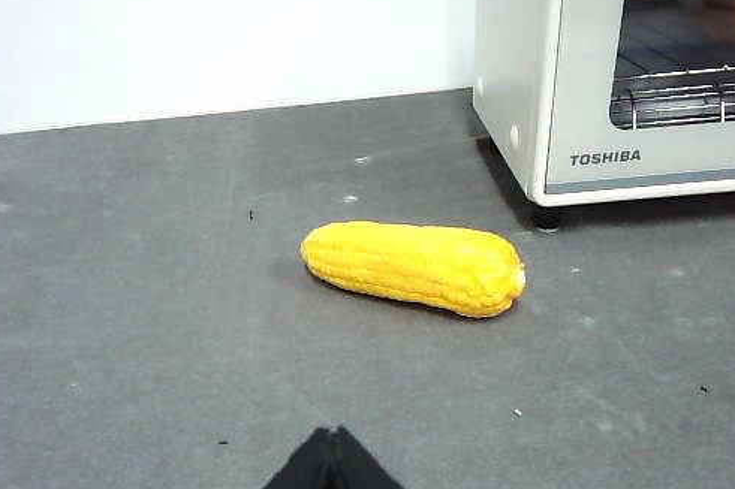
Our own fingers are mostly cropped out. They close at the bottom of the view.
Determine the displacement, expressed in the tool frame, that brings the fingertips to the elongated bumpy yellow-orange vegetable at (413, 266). right: 1.7 inches; down: 1.2 inches; forward: 9.5 inches
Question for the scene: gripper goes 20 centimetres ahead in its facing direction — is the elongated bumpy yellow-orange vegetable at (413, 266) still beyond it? yes
